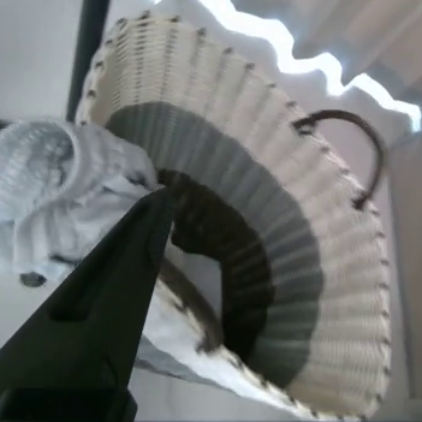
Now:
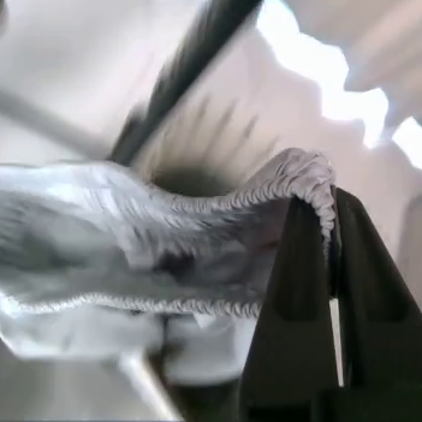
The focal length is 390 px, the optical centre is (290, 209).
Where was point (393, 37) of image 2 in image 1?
out of view
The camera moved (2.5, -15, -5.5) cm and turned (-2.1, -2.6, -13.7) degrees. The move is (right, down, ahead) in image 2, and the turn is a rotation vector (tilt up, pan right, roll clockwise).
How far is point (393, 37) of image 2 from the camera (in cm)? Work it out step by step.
In image 1: out of view, so can't triangulate
Depth ~ 103.0 cm
